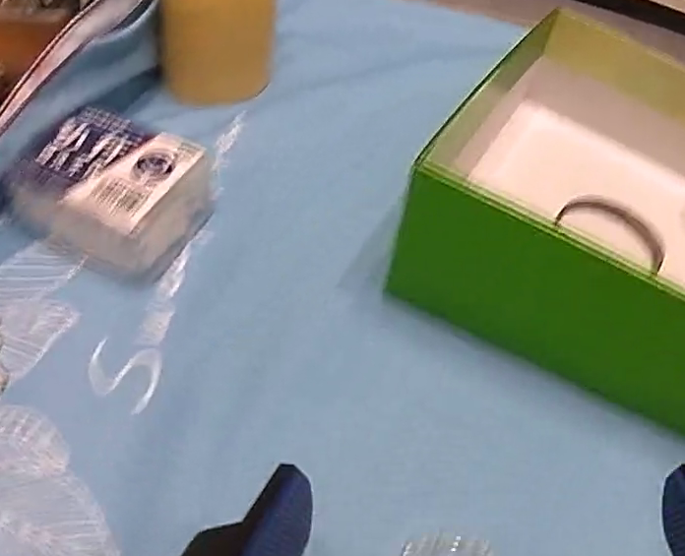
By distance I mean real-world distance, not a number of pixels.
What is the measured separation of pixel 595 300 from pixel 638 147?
0.202m

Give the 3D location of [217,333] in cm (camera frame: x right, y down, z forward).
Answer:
(-5.1, 2.1, 23.8)

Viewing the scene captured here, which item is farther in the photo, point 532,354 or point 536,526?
point 532,354

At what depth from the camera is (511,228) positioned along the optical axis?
19.9cm

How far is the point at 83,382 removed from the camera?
0.217 metres

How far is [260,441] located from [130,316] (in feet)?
0.252

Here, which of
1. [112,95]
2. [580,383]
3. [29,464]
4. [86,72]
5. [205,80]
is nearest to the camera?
[29,464]

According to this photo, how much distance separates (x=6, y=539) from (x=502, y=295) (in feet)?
0.672

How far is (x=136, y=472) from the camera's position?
19.7 centimetres

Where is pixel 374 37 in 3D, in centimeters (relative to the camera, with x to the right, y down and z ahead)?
(1.6, -16.9, 40.5)

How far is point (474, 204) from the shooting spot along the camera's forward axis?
7.90 inches

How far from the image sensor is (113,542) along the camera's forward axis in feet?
0.590

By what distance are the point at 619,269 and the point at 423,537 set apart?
11.3cm

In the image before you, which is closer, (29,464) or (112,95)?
(29,464)

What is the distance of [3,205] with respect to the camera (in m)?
0.263

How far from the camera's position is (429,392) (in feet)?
0.755

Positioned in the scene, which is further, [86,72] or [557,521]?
[86,72]

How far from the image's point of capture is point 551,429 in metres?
0.223

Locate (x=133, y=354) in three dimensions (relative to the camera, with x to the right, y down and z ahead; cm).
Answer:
(-8.3, 2.8, 22.7)

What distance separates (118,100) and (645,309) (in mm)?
281

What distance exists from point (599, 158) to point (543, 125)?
41 mm

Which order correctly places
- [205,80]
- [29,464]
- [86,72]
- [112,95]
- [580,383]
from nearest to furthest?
[29,464] → [580,383] → [86,72] → [112,95] → [205,80]

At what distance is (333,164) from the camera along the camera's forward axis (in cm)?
31.1
